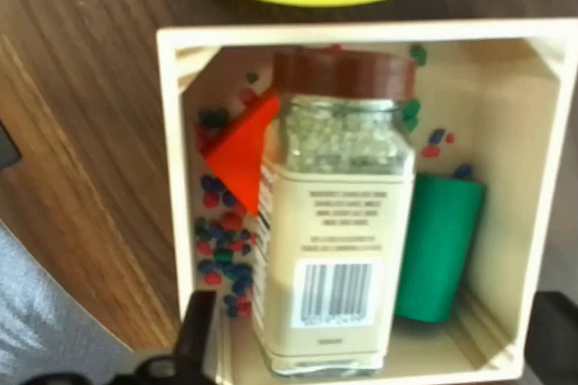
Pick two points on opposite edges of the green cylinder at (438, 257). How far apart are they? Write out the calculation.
Physical size ~ 6.2 cm
Edges: (427, 322), (452, 178)
Size in the image = sqrt((452 - 427)**2 + (322 - 178)**2) = 146 px
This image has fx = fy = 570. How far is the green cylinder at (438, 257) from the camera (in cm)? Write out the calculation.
Depth = focal length * physical size / size in the image = 570 * 6.2 / 146 = 24.2 cm
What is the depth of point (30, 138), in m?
0.24
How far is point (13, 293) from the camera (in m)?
0.96
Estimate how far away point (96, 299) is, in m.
0.27
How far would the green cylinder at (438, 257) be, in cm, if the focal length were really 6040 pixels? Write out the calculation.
Depth = focal length * physical size / size in the image = 6040 * 6.2 / 146 = 256.5 cm
